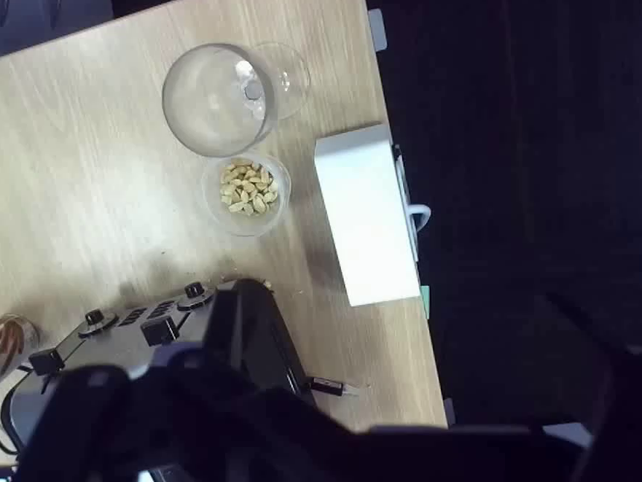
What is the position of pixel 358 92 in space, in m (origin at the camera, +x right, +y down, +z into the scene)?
(0.038, -0.155, 0.562)

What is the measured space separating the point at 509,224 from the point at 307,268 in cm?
100.0

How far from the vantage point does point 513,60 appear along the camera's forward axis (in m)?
1.340

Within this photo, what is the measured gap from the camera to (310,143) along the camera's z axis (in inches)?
23.04

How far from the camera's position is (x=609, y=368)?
126mm

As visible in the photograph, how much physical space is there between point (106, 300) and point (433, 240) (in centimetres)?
101.6

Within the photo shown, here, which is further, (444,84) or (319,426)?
(444,84)

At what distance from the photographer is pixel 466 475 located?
86 millimetres

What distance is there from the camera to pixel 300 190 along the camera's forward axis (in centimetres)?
60.7

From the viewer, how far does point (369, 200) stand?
54.3 cm

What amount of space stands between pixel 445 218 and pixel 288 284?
0.934 metres

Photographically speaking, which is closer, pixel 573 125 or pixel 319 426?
pixel 319 426

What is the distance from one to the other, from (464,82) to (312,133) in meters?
0.912

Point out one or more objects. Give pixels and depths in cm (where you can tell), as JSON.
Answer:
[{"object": "wine glass", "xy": [216, 100]}, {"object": "bowl", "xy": [243, 224], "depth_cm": 62.7}]

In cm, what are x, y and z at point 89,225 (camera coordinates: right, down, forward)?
(-30.0, -2.0, 67.9)

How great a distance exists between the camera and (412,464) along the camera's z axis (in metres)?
0.079

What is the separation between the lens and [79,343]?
1.973 feet

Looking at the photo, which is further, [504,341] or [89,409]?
[504,341]
